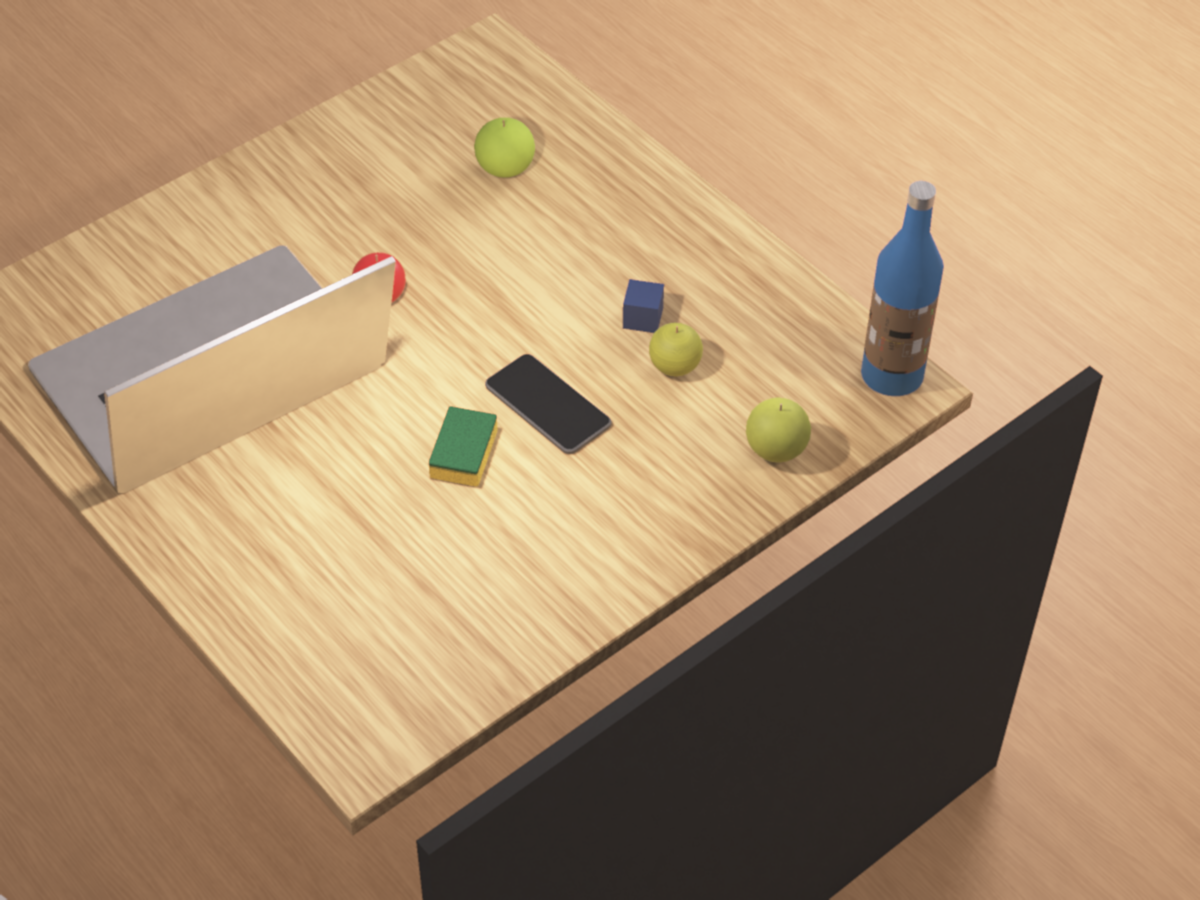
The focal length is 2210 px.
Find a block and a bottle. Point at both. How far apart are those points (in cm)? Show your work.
Block: at (643, 306), depth ≈ 267.4 cm
Bottle: at (904, 301), depth ≈ 251.8 cm
Difference across the image ≈ 29.4 cm
Depth difference = 267.4 - 251.8 = 15.6 cm
Distance = √(difference across the image² + depth difference²) = √(29.4² + 15.6²) = 33.3 cm
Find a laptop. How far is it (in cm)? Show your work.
Pixel: (219, 371)
Opposite edges: (71, 429), (393, 281)
Apparent size = √((393 - 71)² + (429 - 281)²) = 354 px
True size ≈ 42.8 cm
Distance = focal length · true size / apparent size = 2210 · 42.8 / 354 = 267.2 cm
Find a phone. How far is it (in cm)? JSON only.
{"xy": [548, 403], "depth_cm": 262.0}
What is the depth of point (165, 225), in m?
2.819
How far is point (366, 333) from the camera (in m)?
2.571
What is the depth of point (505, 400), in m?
2.623
